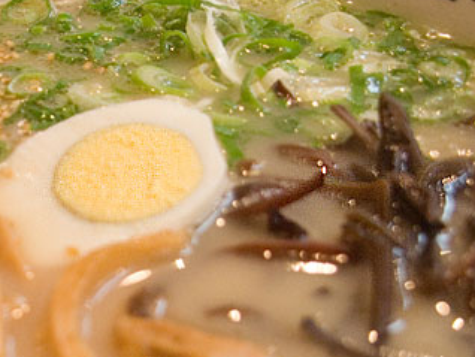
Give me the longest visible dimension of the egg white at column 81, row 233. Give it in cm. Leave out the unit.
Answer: 5.0
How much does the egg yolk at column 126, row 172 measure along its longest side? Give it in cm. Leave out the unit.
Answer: 3.2
